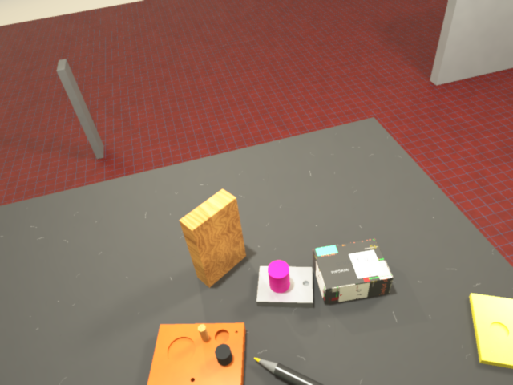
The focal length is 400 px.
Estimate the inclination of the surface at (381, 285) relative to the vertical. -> approx. 0 deg
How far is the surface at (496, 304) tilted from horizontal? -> approx. 0 deg
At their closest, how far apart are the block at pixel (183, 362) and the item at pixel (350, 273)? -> approx. 13 centimeters
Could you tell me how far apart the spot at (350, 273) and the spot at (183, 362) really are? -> approx. 28 centimeters
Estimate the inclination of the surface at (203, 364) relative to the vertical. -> approx. 90 deg
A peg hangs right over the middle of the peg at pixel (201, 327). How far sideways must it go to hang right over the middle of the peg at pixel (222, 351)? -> approx. 4 centimeters
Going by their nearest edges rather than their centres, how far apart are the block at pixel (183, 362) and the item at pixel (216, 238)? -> approx. 8 centimeters
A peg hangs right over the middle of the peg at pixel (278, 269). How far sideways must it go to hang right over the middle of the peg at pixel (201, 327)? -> approx. 14 centimeters
